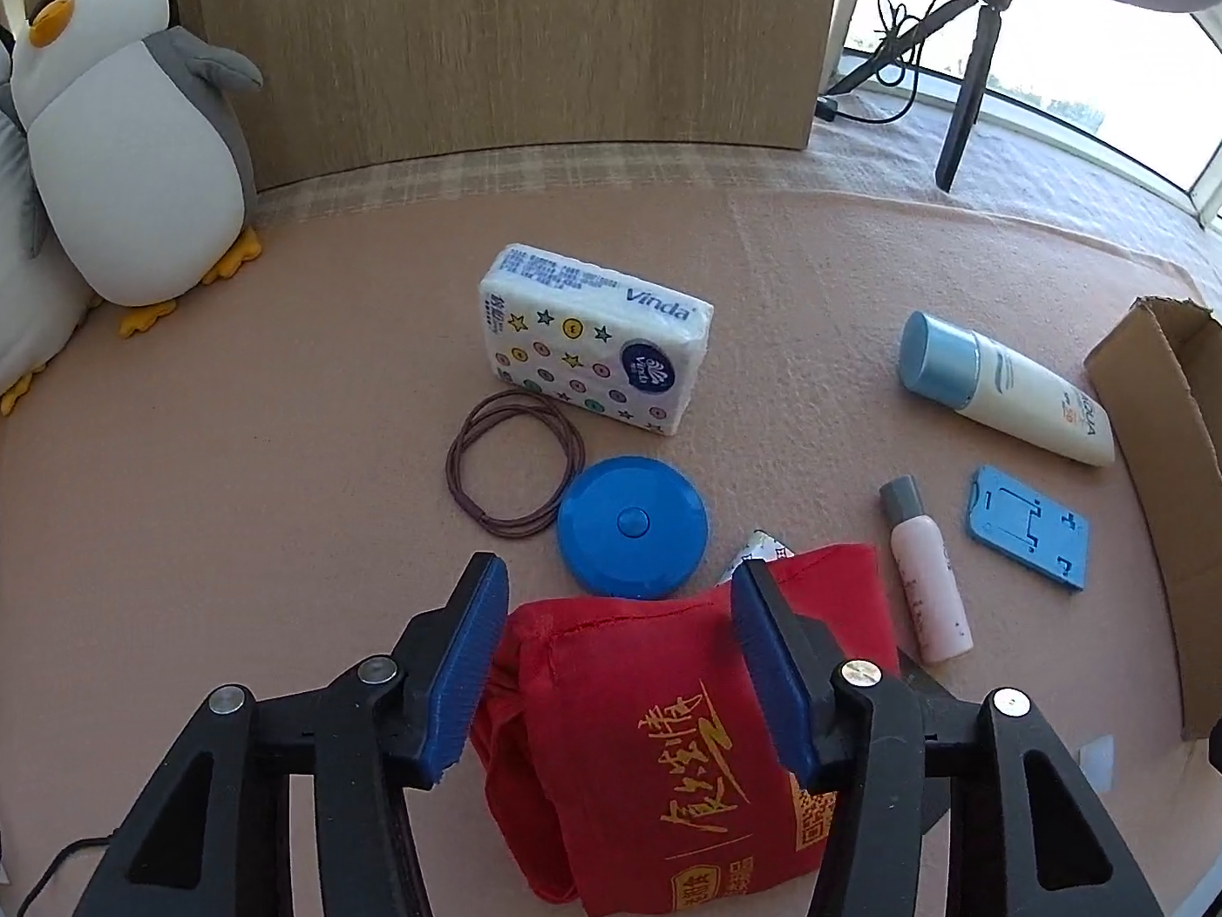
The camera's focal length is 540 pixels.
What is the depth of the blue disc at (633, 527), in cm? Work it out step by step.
True size: about 4.9 cm
Edges: (558, 515), (706, 539)
Apparent size = sqrt((706 - 558)^2 + (539 - 515)^2) = 150 px
Depth = focal length * true size / apparent size = 540 * 4.9 / 150 = 17.6 cm
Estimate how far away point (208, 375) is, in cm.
20.4
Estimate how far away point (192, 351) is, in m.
0.21
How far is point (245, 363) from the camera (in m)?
0.21
